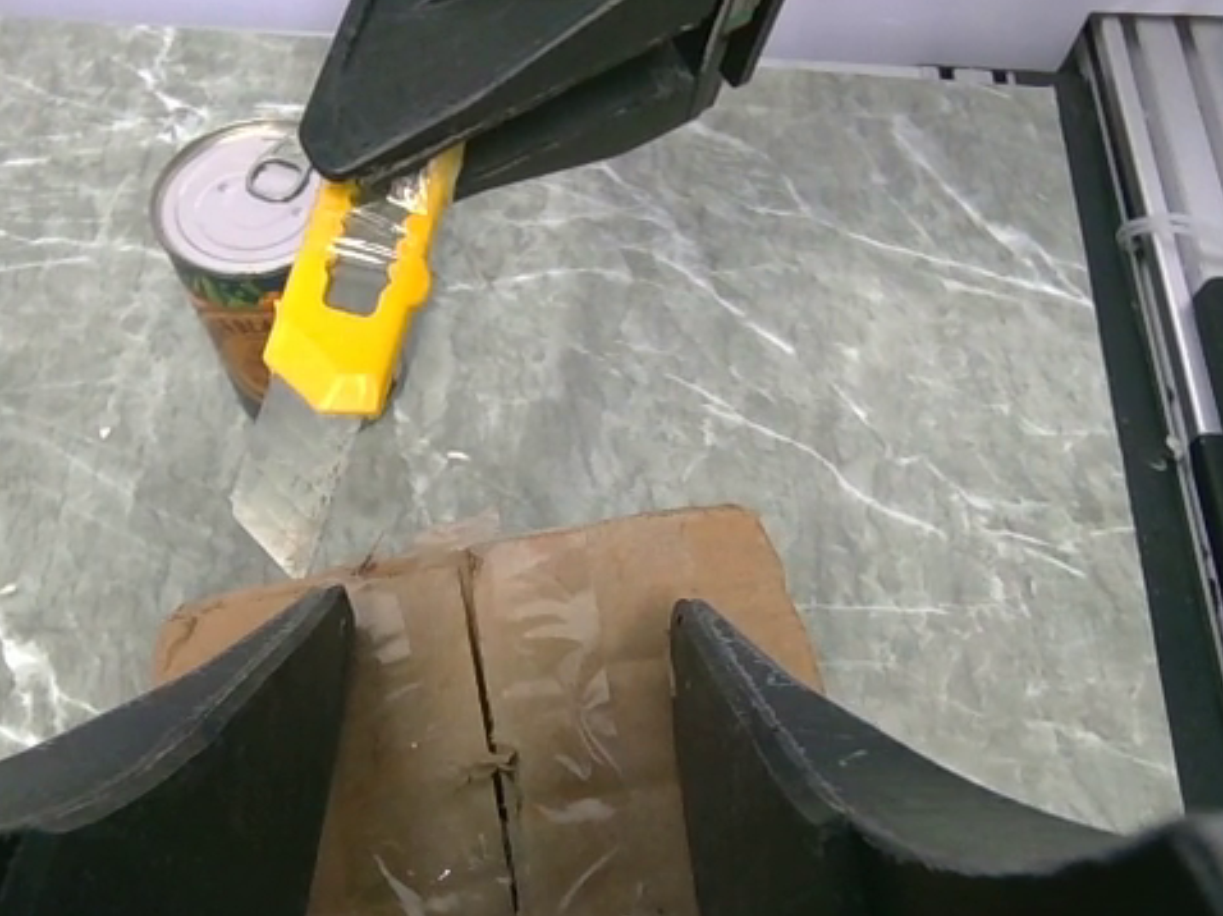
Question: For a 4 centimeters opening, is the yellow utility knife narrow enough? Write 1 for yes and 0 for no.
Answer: 1

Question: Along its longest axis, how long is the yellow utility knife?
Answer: 4 centimeters

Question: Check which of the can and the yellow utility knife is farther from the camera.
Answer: the can

